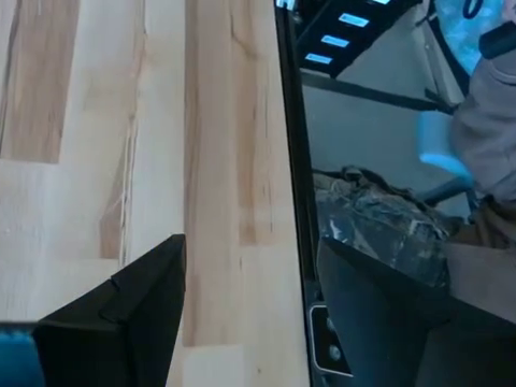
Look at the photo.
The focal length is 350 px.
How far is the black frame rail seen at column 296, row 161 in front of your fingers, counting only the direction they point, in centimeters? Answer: 19.6 cm.
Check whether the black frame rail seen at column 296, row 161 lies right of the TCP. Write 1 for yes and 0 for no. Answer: 1
